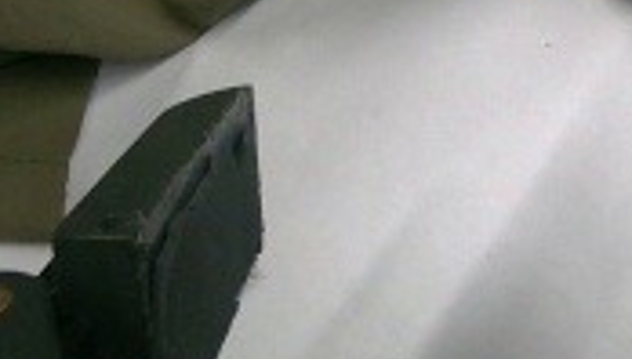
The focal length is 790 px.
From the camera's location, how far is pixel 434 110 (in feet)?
0.516

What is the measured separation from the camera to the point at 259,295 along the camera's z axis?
0.460 feet

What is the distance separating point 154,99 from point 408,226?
0.178 ft

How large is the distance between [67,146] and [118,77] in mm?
18

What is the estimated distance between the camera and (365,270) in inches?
5.61

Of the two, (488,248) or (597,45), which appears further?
(597,45)

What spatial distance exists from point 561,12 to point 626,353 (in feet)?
0.248

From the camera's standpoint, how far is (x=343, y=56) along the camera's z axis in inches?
6.39

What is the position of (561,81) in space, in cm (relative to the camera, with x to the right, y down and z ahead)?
(5.2, -2.1, 16.1)

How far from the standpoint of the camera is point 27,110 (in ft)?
0.498

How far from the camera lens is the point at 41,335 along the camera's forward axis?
0.065 meters

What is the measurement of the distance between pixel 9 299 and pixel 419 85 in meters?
0.105

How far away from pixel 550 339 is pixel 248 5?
0.090 meters

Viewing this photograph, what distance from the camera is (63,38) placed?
0.145 metres

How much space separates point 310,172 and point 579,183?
5.2 centimetres

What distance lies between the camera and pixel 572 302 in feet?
0.459

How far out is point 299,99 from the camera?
0.518ft

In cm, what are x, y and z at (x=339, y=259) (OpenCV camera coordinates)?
(0.5, 1.4, 14.3)

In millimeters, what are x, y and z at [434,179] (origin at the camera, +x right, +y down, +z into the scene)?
(23, 0, 150)
